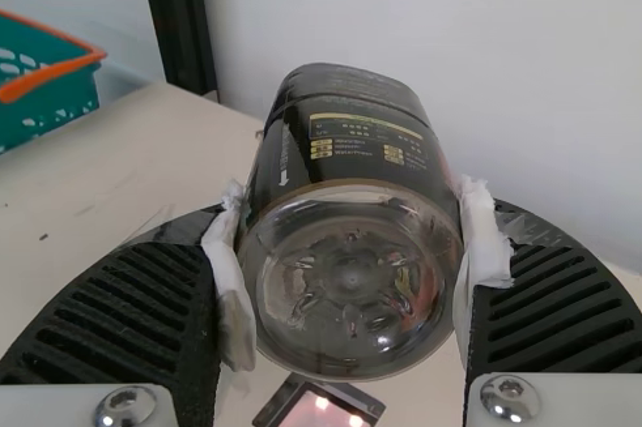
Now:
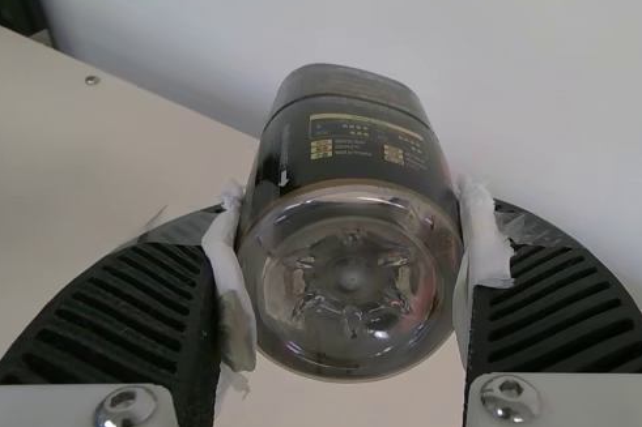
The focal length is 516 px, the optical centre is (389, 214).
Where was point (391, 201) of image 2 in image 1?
moved
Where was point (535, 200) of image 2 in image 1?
out of view
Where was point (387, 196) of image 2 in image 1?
moved
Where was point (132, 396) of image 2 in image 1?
on the gripper
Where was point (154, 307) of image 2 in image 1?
on the gripper
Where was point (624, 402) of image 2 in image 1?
on the gripper
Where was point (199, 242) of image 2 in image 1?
on the gripper
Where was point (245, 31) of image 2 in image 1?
[440, 71]
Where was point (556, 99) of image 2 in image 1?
out of view
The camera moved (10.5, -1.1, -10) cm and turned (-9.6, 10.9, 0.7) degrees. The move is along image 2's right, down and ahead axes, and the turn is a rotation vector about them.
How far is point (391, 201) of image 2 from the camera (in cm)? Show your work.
Same point in image 1: it moved, so can't triangulate
Depth by eye ≈ 10.8 cm
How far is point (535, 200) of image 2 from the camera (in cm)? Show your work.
Same point in image 1: out of view, so can't triangulate
Depth by eye ≈ 52.4 cm
